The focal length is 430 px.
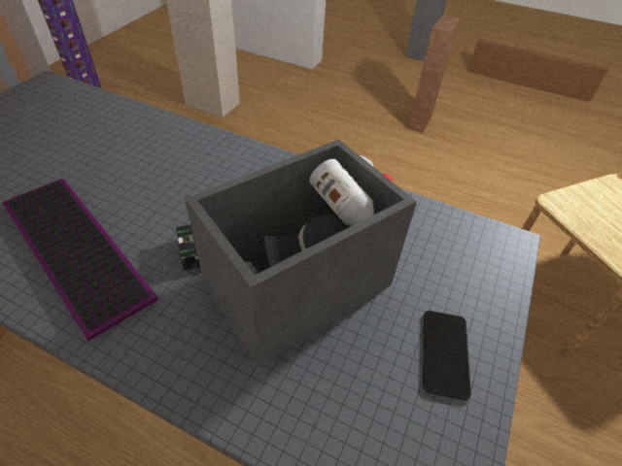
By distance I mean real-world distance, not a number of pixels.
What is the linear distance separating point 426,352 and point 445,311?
106mm

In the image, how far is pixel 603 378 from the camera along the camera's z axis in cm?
154.8

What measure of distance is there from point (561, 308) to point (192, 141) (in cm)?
156.8

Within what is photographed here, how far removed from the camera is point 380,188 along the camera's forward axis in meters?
0.718

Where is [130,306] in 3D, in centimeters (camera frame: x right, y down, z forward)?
(-31.9, 13.0, 75.9)

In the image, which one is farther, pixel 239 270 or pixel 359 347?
pixel 359 347

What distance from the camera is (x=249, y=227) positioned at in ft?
2.519

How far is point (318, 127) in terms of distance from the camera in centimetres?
257.6

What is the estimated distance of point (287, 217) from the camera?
0.816 meters

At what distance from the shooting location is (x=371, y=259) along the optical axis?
2.332 feet

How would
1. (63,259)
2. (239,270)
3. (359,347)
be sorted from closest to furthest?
(239,270)
(359,347)
(63,259)

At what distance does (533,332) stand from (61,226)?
1.632m

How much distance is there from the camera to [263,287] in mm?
568

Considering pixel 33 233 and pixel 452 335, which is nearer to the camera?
pixel 452 335

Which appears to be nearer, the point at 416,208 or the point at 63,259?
the point at 63,259

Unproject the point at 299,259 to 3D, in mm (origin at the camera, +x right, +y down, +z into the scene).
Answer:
(-15, 36, 583)

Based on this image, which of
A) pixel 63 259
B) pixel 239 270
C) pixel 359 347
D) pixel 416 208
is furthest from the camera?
pixel 416 208

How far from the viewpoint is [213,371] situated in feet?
2.292

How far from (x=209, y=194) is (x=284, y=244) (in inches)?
5.50

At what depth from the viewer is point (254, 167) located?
3.497 ft

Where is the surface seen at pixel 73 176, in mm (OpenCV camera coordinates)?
(-561, -134, 1013)

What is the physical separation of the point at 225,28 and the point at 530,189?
1.842 m

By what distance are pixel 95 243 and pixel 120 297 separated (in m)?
0.155
